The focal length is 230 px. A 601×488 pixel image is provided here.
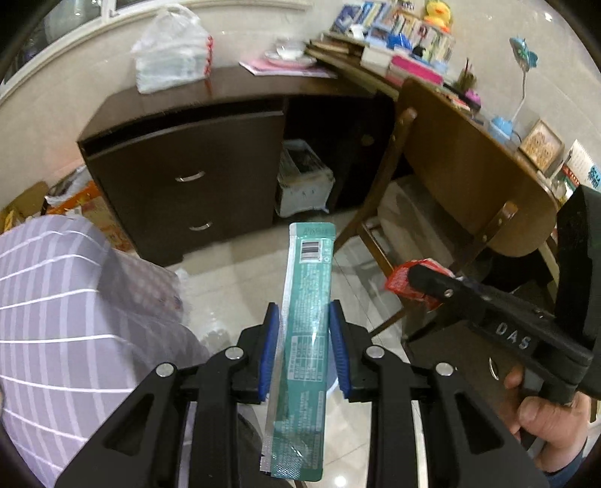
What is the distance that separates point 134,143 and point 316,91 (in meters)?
0.511

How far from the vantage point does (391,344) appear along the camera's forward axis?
33.30 inches

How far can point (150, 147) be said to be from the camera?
44.1 cm

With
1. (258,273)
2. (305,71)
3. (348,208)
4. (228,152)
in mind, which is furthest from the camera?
(348,208)

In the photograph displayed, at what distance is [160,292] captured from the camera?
1.088ft

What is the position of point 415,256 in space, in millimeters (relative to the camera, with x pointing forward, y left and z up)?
(568, -303, -15)

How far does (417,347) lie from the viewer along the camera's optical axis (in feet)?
2.528

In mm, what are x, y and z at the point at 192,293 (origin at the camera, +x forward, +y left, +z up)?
(821, 430, -166)

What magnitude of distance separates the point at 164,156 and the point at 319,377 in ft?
2.008

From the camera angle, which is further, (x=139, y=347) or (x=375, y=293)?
(x=375, y=293)

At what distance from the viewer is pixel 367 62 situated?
566 millimetres

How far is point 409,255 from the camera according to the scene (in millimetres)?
571

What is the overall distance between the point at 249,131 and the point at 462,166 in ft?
1.678

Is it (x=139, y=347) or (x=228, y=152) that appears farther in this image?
(x=228, y=152)

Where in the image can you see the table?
[56,319]

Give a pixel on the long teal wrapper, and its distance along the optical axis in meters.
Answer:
(304, 338), 0.116 meters

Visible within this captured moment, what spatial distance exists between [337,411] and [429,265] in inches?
30.15

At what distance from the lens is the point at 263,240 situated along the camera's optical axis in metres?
1.006

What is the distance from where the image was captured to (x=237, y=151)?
0.588 m
